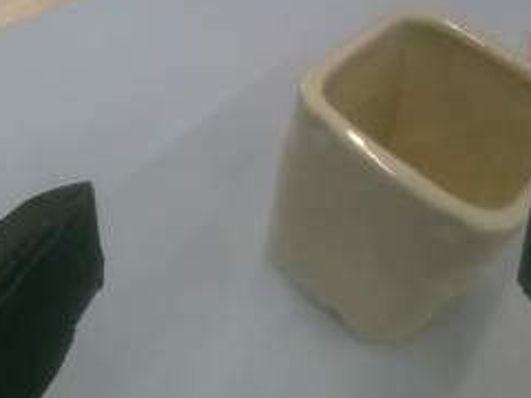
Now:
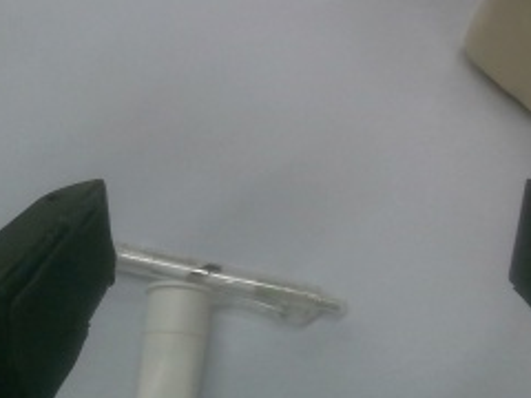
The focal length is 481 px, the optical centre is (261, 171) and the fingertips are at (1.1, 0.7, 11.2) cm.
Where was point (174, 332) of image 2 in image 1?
out of view
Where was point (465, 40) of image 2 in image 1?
[267, 239]
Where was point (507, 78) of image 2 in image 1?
[318, 293]
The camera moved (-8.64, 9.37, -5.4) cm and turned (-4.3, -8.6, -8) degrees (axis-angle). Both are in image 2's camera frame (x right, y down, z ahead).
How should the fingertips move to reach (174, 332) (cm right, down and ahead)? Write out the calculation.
Match in image 1: out of view, so can't triangulate
Estimated depth ≈ 19.1 cm
Right of the camera = (x - centre x) * depth / focal length = (174 - 261) * 19.1 / 481 = -3.5 cm
Down from the camera = (y - centre y) * depth / focal length = (332 - 171) * 19.1 / 481 = 6.4 cm
From the fingertips = (right, down, depth) - fingertips = (-3.5, 6.4, 19.1) - (1.1, 0.7, 11.2) = (-4.6, 5.7, 7.9) cm
Would closing now pinch that exact spot? no
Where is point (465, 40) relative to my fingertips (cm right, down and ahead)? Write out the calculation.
Match in image 1: (267, 239)
Lens distortion: small
Corrected for the turn = (267, 239) rotated by (4.3, 8.6, 8) degrees = (332, 208)
Shift in y = 208 - 40 = 168 px
Pixels from centre = 208 - 171 = 37 px
Depth = (focal length * move down - pixels from centre * move ahead) / shift = (481 * 9.37 - 37 * (-5.4)) / 168 = (4506.97 - (-199.8)) / 168 = 4706.77 / 168 = 28.0 cm
Right of the camera = (x - centre x) * depth / focal length = (465 - 261) * 28.0 / 481 = 11.9 cm
Down from the camera = (y - centre y) * depth / focal length = (40 - 171) * 28.0 / 481 = -7.6 cm
From the fingertips = (right, down, depth) - fingertips = (11.9, -7.6, 28.0) - (1.1, 0.7, 11.2) = (10.8, -8.3, 16.8) cm
Would closing now pinch that exact spot? no
